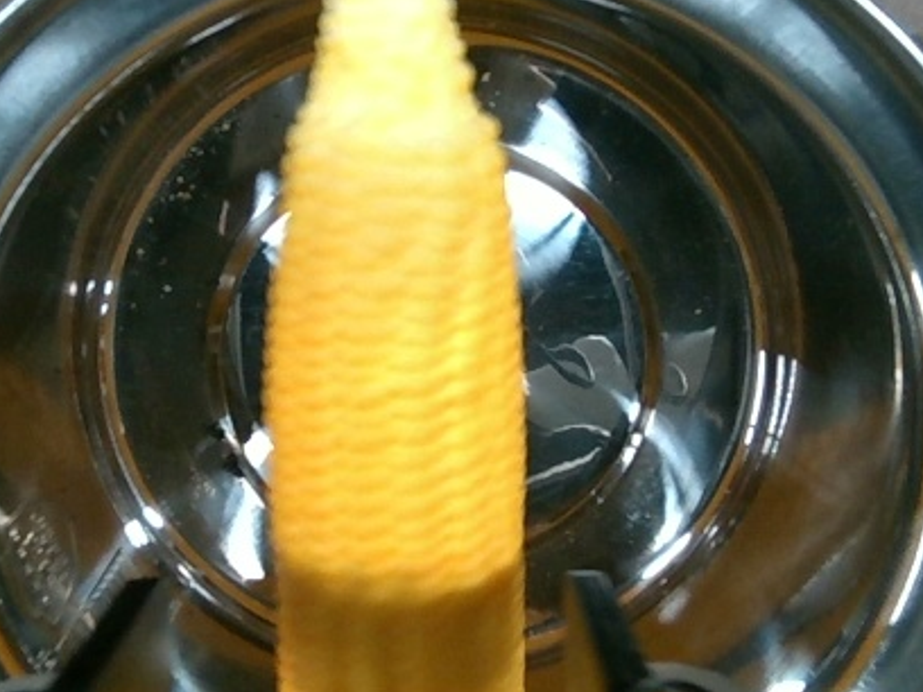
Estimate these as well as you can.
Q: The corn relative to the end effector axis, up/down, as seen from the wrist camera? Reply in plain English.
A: Around 3.8cm up, I think.
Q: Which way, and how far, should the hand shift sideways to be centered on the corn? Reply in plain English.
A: About 0.4cm right, I think.
